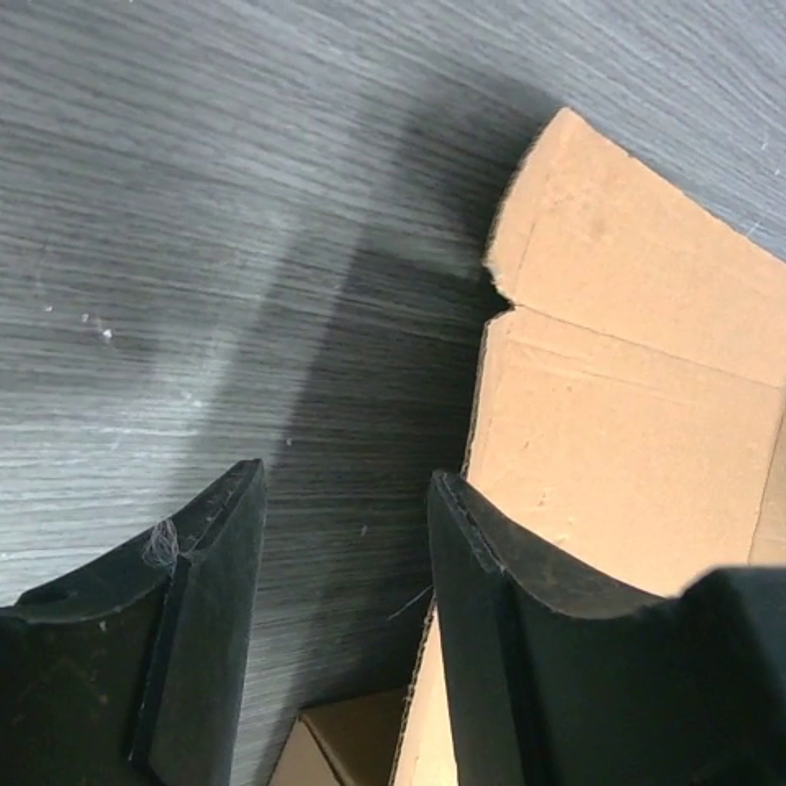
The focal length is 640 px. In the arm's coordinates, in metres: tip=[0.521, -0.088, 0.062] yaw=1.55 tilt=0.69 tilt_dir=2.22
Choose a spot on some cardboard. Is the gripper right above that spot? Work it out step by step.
Cardboard: pixel (641, 433)
Spot straight below the gripper: (255, 393)
Offset right in the picture ≈ 0.154 m
Offset up in the picture ≈ -0.046 m
Picture right, in the arm's axes = (cos(yaw), sin(yaw)) = (cos(1.55), sin(1.55)) = (0.021, 1.000)
Picture up, in the arm's axes = (-sin(yaw), cos(yaw)) = (-1.000, 0.021)
Move = offset right * picture right + offset up * picture up = 0.154 * (0.021, 1.000) + (-0.046) * (-1.000, 0.021) = (0.049, 0.153) m
New position = tip + move = (0.521, -0.088) + (0.049, 0.153) = (0.570, 0.065) m
Distance to move = sqrt(0.049^2 + 0.153^2) = 0.161 m
Lined up (within 0.02 m)? 0.161 >= 0.02, so no
